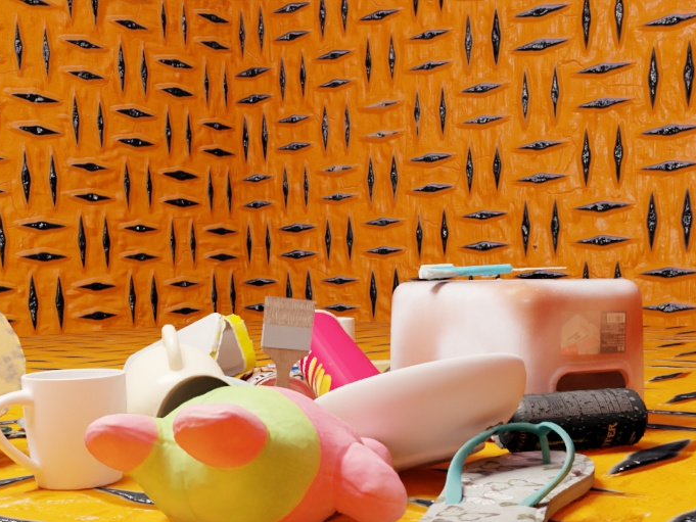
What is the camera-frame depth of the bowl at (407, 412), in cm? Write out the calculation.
Edges: (324, 408), (524, 363)
True size across the line of sight ~ 16.3 cm
Size in pixels = sqrt((524 - 324)**2 + (408 - 363)**2) = 205 px
Focal length ~ 940 px
Depth = focal length * true size / size in pixels = 940 * 16.3 / 205 = 74.7 cm
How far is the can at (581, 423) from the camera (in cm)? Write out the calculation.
Edges: (498, 435), (646, 427)
True size across the line of sight ~ 13.3 cm
Size in pixels = sqrt((646 - 498)**2 + (435 - 427)**2) = 148 px
Depth = focal length * true size / size in pixels = 940 * 13.3 / 148 = 84.5 cm
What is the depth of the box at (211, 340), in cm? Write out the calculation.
Edges: (178, 342), (252, 342)
True size across the line of sight ~ 7.9 cm
Size in pixels = 252 - 178 = 74 px
Depth = focal length * true size / size in pixels = 940 * 7.9 / 74 = 100.4 cm
